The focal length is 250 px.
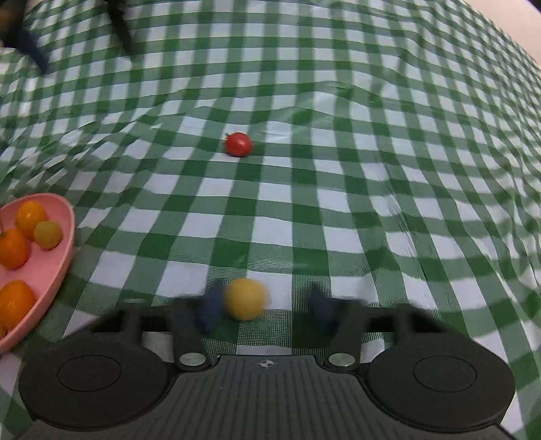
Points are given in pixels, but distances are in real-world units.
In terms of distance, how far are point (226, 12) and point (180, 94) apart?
0.190 metres

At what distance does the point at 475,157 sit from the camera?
29.9 centimetres

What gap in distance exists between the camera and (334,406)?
0.134 ft

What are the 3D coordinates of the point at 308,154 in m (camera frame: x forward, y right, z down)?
(0.308, 0.052, -0.090)

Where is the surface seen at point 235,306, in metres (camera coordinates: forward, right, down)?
(0.141, -0.019, 0.047)

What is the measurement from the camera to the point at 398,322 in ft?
0.235

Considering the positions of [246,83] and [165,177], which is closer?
[165,177]

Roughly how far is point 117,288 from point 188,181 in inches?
5.49

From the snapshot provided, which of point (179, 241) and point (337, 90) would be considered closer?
point (179, 241)

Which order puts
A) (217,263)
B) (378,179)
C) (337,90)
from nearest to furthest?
(217,263) → (378,179) → (337,90)

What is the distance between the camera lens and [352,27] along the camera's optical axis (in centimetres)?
34.0

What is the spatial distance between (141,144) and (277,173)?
0.188 metres

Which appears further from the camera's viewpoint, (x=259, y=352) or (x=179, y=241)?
(x=179, y=241)

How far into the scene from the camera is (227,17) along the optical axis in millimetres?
343

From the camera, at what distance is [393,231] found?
0.220 meters

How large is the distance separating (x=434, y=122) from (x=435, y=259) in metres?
0.271

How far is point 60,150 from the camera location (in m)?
0.299

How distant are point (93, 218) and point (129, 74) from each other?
0.320m

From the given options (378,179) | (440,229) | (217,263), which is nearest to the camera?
(217,263)

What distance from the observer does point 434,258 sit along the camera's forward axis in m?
0.192

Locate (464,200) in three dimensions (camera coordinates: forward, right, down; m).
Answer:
(0.253, 0.255, -0.034)

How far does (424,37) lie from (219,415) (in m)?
0.608

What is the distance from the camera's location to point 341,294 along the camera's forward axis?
0.541 feet
